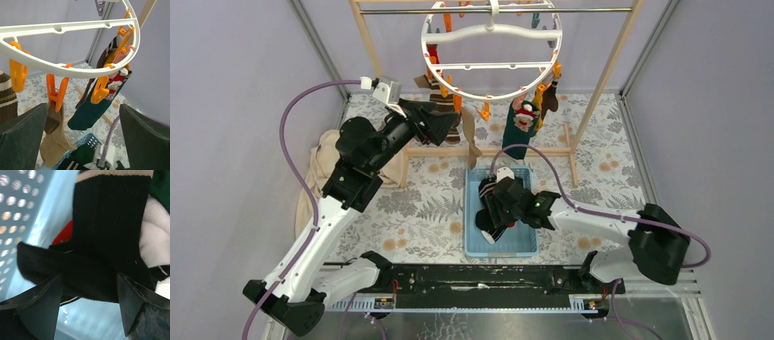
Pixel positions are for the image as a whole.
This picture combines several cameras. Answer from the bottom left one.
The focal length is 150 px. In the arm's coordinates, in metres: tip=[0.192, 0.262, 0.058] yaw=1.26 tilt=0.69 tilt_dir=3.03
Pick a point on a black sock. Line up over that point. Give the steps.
Black sock: pixel (105, 222)
Where the gripper would land: (89, 275)
Offset right in the picture ~ 0.015 m
Offset up in the picture ~ 0.050 m
Picture right, in the arm's axes = (cos(yaw), sin(yaw)) = (cos(1.26), sin(1.26)) = (0.306, 0.952)
Picture up, in the arm's axes = (-sin(yaw), cos(yaw)) = (-0.952, 0.306)
Move = offset right * picture right + offset up * picture up = 0.015 * (0.306, 0.952) + 0.050 * (-0.952, 0.306) = (-0.043, 0.030) m
New position = tip + move = (0.192, 0.262) + (-0.043, 0.030) = (0.149, 0.292) m
Length of the move = sqrt((-0.043)**2 + 0.030**2) = 0.052 m
Lined up to begin with (within 0.02 m)? 0.052 >= 0.02, so no
